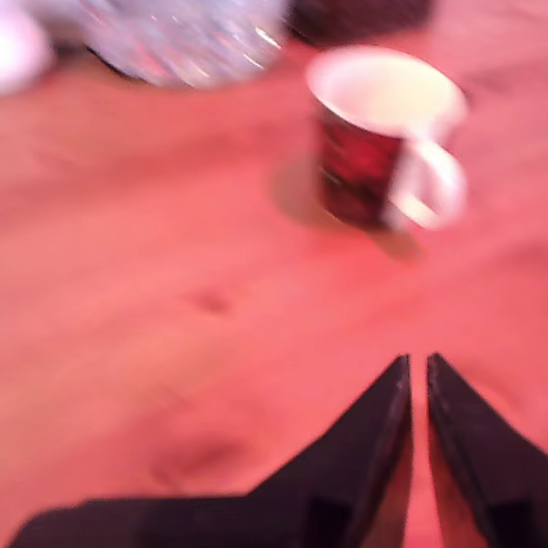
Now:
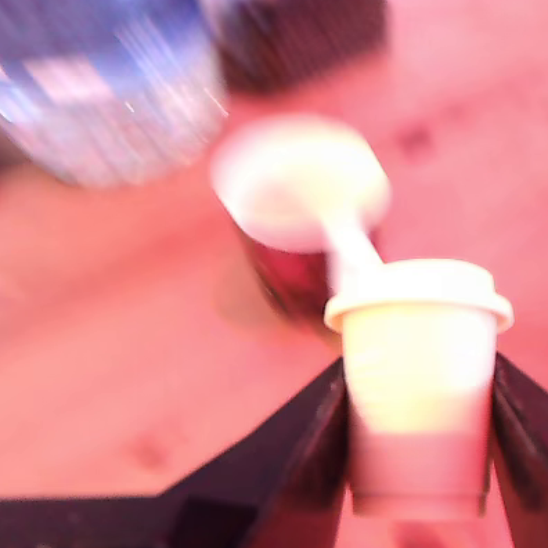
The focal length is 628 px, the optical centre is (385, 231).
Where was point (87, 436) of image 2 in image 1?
[153, 282]
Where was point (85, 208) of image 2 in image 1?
[144, 102]
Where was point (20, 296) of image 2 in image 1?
[83, 163]
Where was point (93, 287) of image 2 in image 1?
[154, 166]
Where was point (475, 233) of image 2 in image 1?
[508, 175]
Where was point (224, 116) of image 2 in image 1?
[279, 50]
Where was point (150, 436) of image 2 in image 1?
[212, 290]
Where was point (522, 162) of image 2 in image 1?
out of view
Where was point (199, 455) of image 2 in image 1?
[260, 310]
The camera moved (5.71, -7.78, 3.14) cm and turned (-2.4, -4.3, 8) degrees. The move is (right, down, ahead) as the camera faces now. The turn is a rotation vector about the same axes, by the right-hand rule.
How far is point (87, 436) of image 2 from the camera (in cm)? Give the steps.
Same point in image 1: (153, 282)
Lens distortion: small
Corrected for the turn = (153, 282) rotated by (2.4, 4.3, -8) degrees = (213, 282)
Shift in y = 282 − 436 = -154 px
Pixels from centre = 282 − 231 = 51 px
Depth = (focal length × move down − pixels from centre × move ahead) ÷ shift = (628 × (-7.78) − 51 × 3.14) ÷ (-154) = (-4885.84 − 160.14) ÷ (-154) = -5045.98 ÷ (-154) = 32.8 cm
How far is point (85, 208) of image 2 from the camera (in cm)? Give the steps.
Same point in image 1: (144, 102)
Lens distortion: small
Corrected for the turn = (144, 102) rotated by (2.4, 4.3, -8) degrees = (178, 109)
Shift in y = 109 − 208 = -99 px
Pixels from centre = 109 − 231 = -122 px
Depth = (focal length × move down − pixels from centre × move ahead) ÷ shift = (628 × (-7.78) − (-122) × 3.14) ÷ (-99) = (-4885.84 − (-383.08)) ÷ (-99) = -4502.76 ÷ (-99) = 45.5 cm
